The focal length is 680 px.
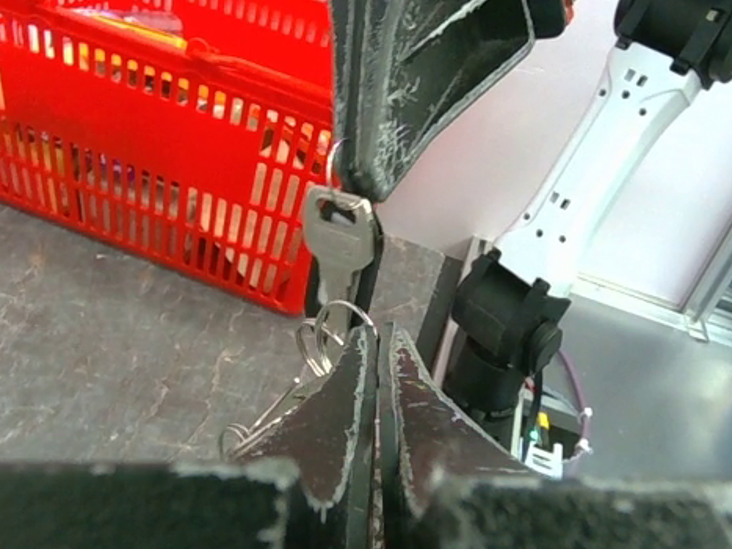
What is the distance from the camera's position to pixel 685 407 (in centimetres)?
69.4

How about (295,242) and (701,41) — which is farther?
(295,242)

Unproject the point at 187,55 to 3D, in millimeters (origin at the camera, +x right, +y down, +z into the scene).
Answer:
(-137, -168, 520)

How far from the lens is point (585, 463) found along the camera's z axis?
0.594 metres

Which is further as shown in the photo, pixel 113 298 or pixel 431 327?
pixel 431 327

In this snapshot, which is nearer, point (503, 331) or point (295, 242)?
point (503, 331)

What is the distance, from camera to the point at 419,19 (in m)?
0.178

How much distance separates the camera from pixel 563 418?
63.3 cm

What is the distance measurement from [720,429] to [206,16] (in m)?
0.742

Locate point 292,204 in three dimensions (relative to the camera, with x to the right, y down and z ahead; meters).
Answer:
(-0.063, -0.060, 0.585)

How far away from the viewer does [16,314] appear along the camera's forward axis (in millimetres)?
587

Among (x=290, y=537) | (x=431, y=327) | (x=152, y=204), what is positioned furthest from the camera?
(x=431, y=327)

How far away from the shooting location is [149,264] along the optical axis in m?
0.685

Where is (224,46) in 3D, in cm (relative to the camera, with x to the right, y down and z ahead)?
(-17.3, -28.1, 83.1)

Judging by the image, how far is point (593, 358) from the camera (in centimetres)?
72.9

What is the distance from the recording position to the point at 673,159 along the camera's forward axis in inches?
30.15

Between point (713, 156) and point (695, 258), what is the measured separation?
0.436ft

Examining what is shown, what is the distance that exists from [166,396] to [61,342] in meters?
0.105

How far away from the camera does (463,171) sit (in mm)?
832

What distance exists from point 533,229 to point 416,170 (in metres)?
0.340

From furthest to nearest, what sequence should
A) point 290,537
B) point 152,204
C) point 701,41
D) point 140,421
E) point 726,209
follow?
point 726,209, point 152,204, point 140,421, point 701,41, point 290,537

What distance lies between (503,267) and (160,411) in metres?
0.293

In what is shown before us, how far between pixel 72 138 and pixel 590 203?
0.457m
